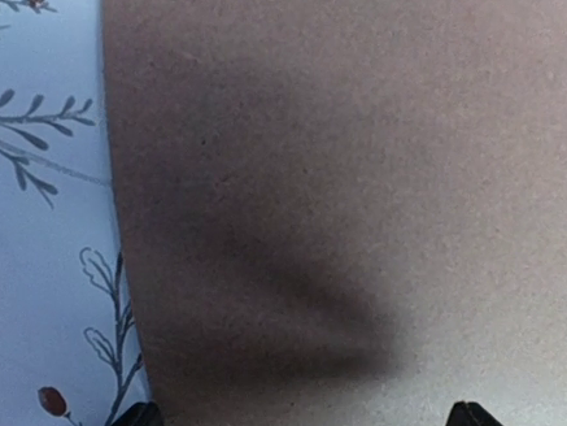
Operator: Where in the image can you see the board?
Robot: column 411, row 159
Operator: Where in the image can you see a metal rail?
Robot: No metal rail visible.
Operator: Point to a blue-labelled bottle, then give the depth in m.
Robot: No blue-labelled bottle in view.
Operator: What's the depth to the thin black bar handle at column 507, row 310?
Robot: Not in frame.
